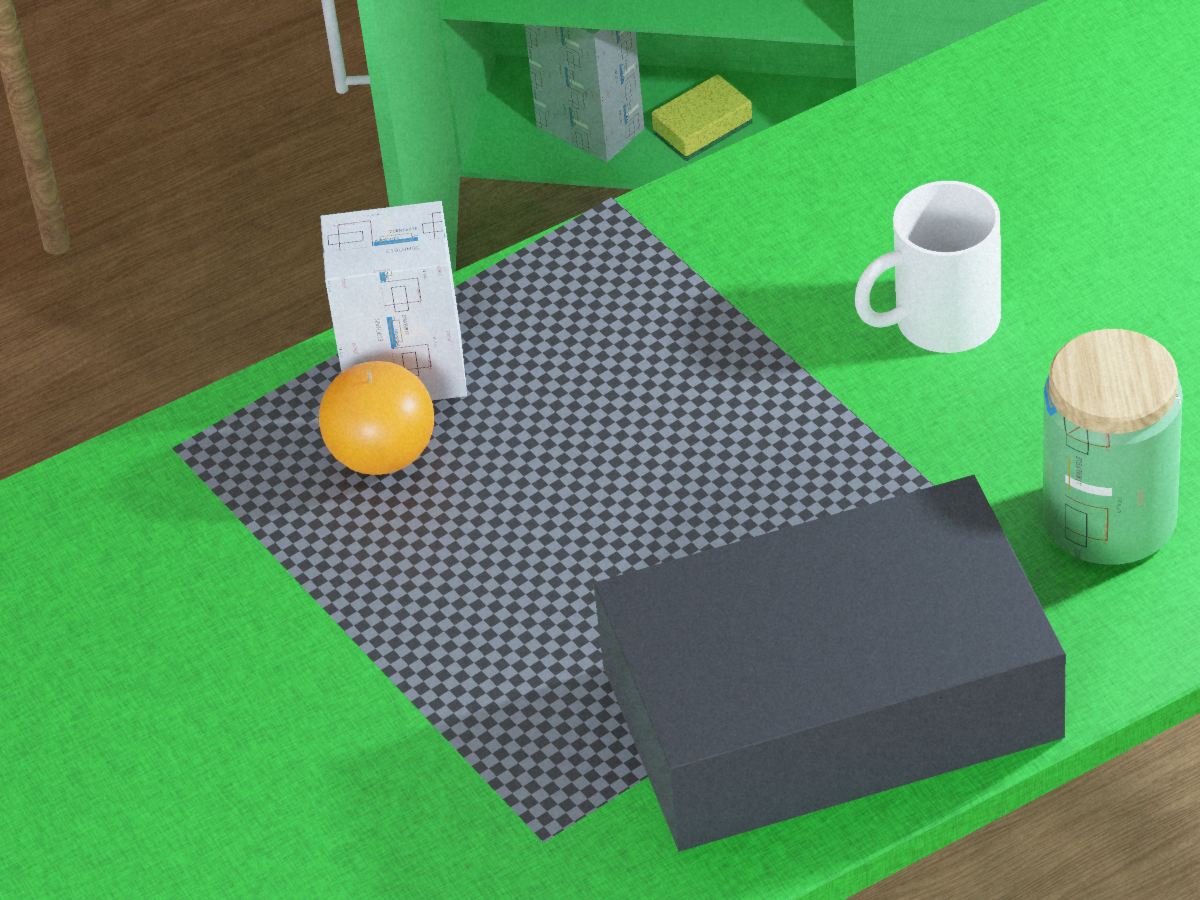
depth at the mug at (941, 268) = 2.80 meters
the box at (830, 661) depth value = 2.58 meters
the jar at (1111, 447) z distance from camera = 2.63 meters
